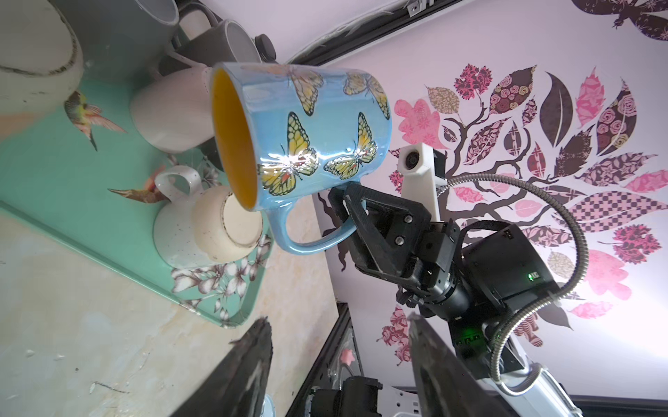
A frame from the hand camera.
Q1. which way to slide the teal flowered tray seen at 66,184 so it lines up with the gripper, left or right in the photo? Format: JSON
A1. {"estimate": "right"}

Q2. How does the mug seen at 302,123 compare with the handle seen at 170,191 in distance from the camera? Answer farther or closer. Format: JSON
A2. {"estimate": "closer"}

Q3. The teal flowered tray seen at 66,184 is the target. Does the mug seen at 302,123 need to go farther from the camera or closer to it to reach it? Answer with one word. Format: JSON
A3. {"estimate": "farther"}

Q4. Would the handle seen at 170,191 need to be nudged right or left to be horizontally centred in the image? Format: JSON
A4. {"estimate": "right"}

